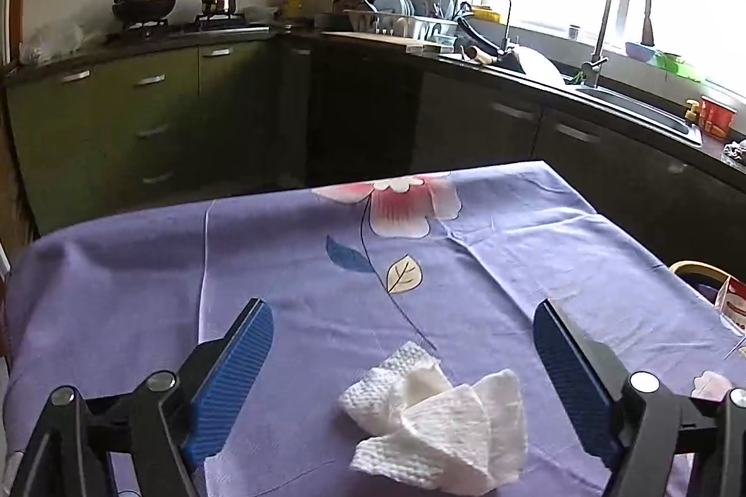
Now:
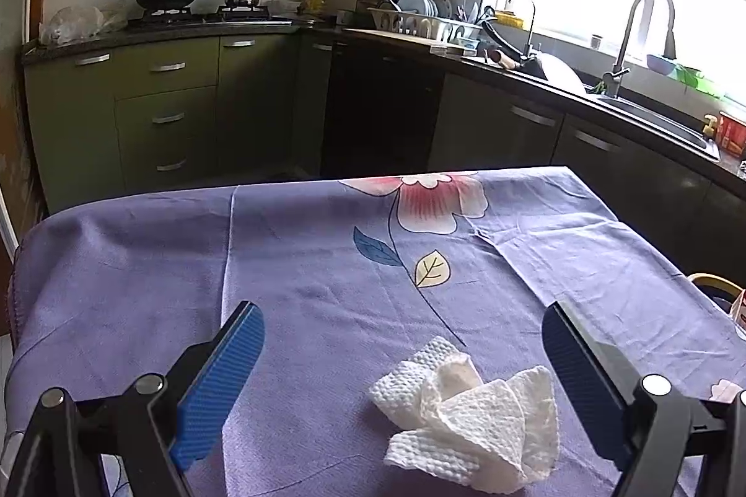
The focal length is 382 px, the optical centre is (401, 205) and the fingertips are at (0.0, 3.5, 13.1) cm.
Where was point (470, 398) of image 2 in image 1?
[435, 404]
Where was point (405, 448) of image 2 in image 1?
[370, 455]
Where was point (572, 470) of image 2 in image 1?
[546, 470]
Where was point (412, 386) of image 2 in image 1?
[382, 392]
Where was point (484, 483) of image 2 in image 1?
[452, 485]
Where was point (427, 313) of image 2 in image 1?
[398, 319]
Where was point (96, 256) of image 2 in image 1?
[81, 278]
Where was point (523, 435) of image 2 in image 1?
[489, 439]
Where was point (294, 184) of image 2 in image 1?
[268, 195]
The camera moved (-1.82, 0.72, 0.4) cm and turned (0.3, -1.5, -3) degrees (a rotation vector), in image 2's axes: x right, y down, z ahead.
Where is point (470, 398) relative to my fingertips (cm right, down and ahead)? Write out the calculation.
In image 1: (435, 404)
Lens distortion: too large to triangulate
Estimated depth: about 17.0 cm
Right of the camera: about 3.4 cm
Down from the camera: about 9.6 cm
From the fingertips = (right, down, depth) - fingertips = (3.4, 9.6, 17.0) - (0.0, 3.5, 13.1) = (3.4, 6.1, 3.9) cm
Between the fingers? no
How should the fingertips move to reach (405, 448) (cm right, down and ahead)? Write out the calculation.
In image 1: (370, 455)
Lens distortion: too large to triangulate
Estimated depth: about 14.3 cm
Right of the camera: about 0.2 cm
Down from the camera: about 10.7 cm
From the fingertips = (right, down, depth) - fingertips = (0.2, 10.7, 14.3) - (0.0, 3.5, 13.1) = (0.2, 7.2, 1.2) cm
Between the fingers? no
